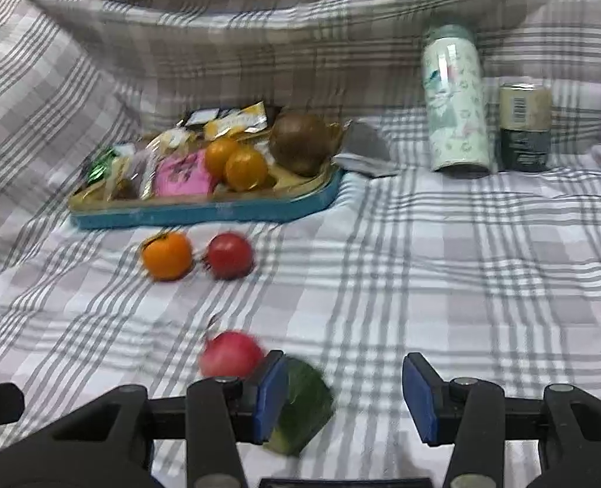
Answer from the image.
the pink-red apple @ (232,353) camera range:
219 mm
depth to the spot at pixel (247,172):
371 mm
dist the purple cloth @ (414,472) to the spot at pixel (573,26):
not in the image
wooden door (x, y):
not visible
the plaid cloth @ (513,280) z distance from camera:
276 mm
